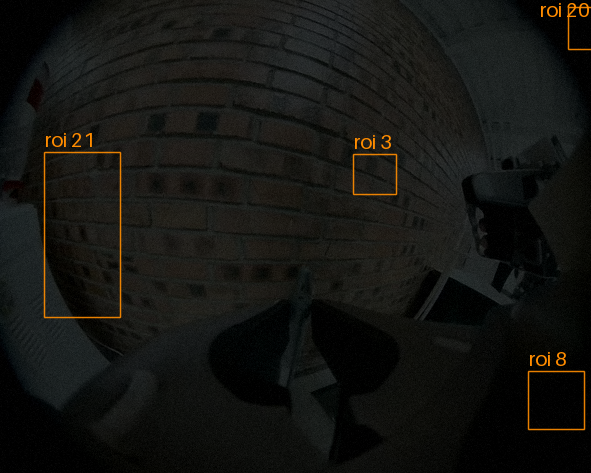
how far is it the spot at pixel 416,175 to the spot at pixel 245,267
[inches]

About 24.3 in.

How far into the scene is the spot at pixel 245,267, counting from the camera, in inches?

About 11.7 in.

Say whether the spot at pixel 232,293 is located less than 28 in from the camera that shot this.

Yes.

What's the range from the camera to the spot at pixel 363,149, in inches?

About 11.7 in.

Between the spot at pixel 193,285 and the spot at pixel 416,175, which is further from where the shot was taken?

The spot at pixel 416,175.

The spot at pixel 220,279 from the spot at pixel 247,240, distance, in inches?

About 4.5 in.

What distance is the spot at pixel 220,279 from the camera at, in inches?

About 11.3 in.

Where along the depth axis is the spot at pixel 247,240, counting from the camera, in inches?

About 11.0 in.

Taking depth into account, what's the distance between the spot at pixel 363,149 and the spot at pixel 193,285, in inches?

About 20.6 in.

